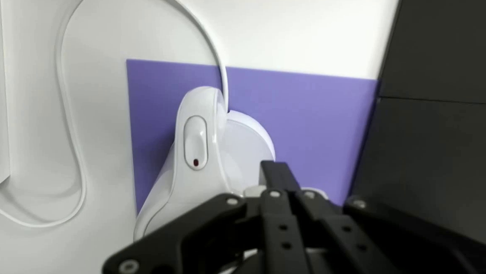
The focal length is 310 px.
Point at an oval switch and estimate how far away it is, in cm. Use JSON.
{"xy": [195, 140], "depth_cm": 21.7}
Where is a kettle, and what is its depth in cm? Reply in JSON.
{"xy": [193, 187], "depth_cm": 22.3}
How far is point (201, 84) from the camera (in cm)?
37.2
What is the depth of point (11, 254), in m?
0.55
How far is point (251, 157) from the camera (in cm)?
35.0
